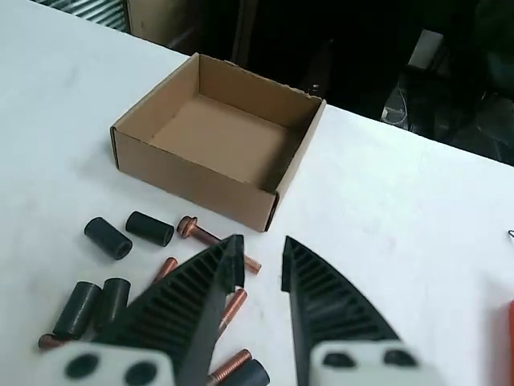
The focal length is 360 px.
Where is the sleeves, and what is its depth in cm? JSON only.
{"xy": [108, 238], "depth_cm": 27.0}
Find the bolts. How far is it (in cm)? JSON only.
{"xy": [201, 232], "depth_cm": 29.6}
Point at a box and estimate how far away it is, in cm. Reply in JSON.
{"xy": [193, 181], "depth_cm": 30.1}
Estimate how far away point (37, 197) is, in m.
0.299
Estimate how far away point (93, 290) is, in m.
0.243
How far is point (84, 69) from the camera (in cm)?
42.1
